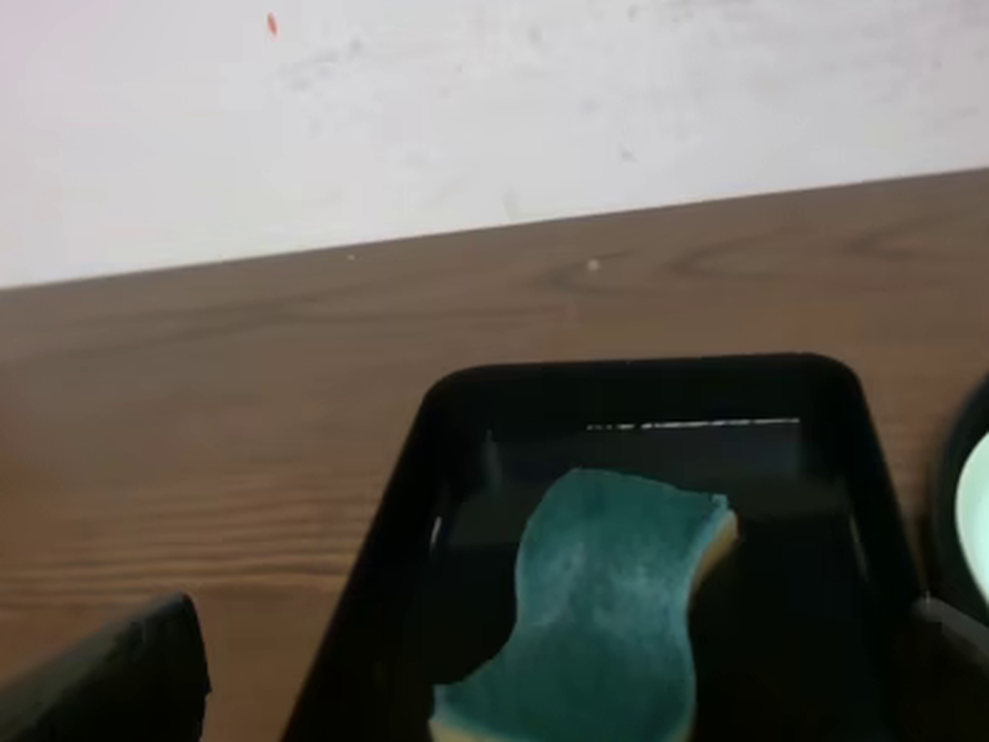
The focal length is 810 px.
Query: Along the gripper's pointing direction, would the green sponge lie beyond a 40 mm advance?
A) No
B) Yes
Result: B)
Query: what correction lines the end effector up with the green sponge? horizontal and vertical
A) right by 7 mm, up by 125 mm
B) right by 7 mm, down by 125 mm
Result: B)
Query: What is the projected distance from the fingertips to the rectangular tray at (750, 428) along the approach direction?
A) 1201 mm
B) 416 mm
C) 245 mm
D) 707 mm
Result: C)
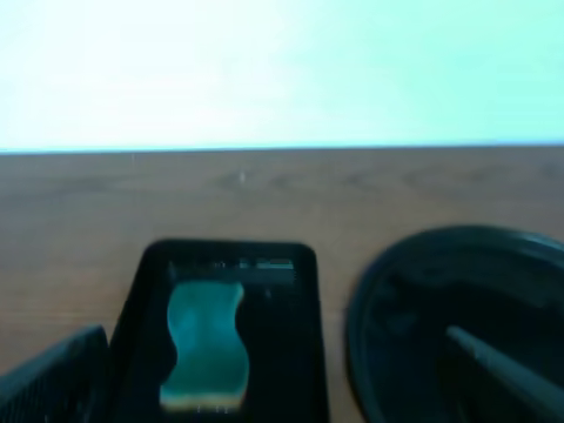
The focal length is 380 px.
Query: Along the gripper's pointing direction, would the green sponge lie beyond a 100 mm advance?
A) Yes
B) No
Result: A)
Query: what correction lines the end effector up with the green sponge? horizontal and vertical
A) right by 53 mm, up by 192 mm
B) right by 53 mm, down by 192 mm
C) left by 53 mm, up by 192 mm
D) left by 53 mm, down by 192 mm
Result: D)
